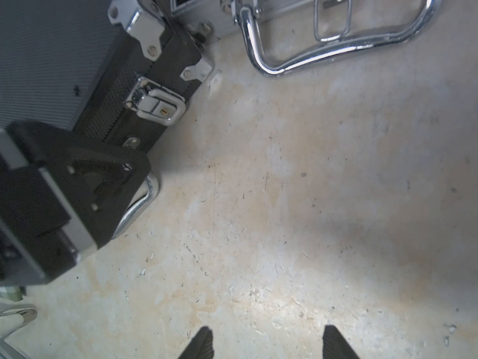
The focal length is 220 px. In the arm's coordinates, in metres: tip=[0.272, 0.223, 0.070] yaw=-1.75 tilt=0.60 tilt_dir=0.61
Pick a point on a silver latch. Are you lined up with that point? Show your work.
Silver latch: at (155, 104)
Spot straight below the gripper: (310, 277)
Offset right in the picture ≈ -0.107 m
Offset up in the picture ≈ 0.113 m
Picture right, in the arm's axes = (cos(yaw), sin(yaw)) = (cos(-1.75), sin(-1.75)) = (-0.178, -0.984)
Picture up, in the arm's axes = (-sin(yaw), cos(yaw)) = (0.984, -0.178)
Move = offset right × picture right + offset up × picture up = -0.107 × (-0.178, -0.984) + 0.113 × (0.984, -0.178) = (0.130, 0.085) m
Goal = tip + move = (0.272, 0.223) + (0.130, 0.085) = (0.402, 0.308) m
Distance to move = √(0.130² + 0.085²) = 0.155 m
Lined up (within 0.02 m)? 0.155 ≥ 0.02, so no
